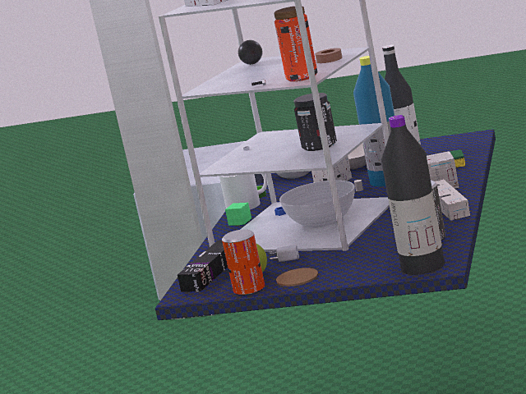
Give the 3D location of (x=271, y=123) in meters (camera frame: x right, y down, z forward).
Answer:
(0.044, -0.371, 6.812)

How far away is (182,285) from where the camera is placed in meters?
2.819

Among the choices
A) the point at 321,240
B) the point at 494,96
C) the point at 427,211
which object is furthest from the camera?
the point at 494,96

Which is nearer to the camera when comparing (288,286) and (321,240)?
(288,286)

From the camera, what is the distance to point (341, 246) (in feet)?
9.461

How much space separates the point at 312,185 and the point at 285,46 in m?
0.436

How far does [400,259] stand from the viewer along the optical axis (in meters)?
2.671

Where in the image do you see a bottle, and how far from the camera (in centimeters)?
(411, 201), 260.4 centimeters

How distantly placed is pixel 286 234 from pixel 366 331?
3.549ft

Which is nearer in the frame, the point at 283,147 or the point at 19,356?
the point at 283,147

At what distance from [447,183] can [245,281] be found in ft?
1.962

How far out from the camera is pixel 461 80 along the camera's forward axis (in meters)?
6.876

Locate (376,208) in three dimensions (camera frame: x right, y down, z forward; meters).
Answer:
(0.261, 0.025, 3.089)

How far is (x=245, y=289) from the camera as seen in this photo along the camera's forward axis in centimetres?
272.1

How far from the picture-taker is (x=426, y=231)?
2.626 metres

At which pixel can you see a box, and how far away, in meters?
[452, 201], 2.921 meters

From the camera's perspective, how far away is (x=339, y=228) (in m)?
2.856

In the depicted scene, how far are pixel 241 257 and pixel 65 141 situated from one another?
15.739ft

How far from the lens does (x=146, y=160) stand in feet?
14.054
